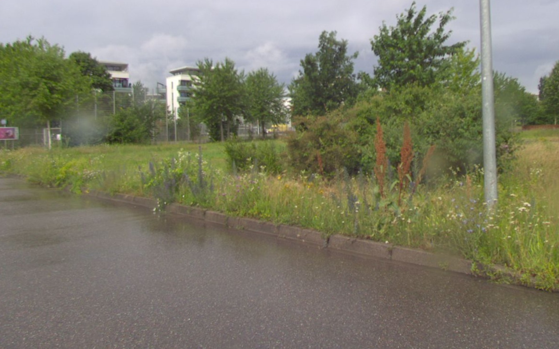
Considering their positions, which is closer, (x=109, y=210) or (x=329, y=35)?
(x=109, y=210)

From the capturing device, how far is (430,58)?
15217 millimetres

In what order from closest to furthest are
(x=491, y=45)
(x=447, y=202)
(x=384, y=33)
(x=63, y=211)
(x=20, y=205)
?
(x=491, y=45)
(x=447, y=202)
(x=20, y=205)
(x=63, y=211)
(x=384, y=33)

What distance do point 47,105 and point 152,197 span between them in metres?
24.8

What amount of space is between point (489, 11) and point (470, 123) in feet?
9.58

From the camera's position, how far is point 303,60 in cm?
3710

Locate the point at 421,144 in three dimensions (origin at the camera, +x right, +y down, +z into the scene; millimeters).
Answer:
(2677, -544, 8736)

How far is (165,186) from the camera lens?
33.3 ft

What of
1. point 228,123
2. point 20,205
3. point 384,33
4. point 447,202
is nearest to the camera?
point 447,202

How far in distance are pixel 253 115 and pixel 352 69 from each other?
92.1 feet

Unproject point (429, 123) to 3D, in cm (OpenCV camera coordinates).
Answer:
(297, -97, 915)

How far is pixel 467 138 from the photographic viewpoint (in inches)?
319

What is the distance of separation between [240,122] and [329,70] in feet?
77.0

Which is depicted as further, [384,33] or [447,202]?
[384,33]

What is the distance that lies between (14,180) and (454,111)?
15998 mm

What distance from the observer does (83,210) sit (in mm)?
13667

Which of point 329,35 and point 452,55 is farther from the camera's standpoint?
point 329,35

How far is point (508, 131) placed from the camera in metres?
8.15

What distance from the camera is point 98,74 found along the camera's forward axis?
262 ft

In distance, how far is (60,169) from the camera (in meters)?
14.9

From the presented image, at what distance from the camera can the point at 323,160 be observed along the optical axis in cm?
1036

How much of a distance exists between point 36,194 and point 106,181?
5639 millimetres

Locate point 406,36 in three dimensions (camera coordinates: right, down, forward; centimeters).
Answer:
(405, -424, 1452)
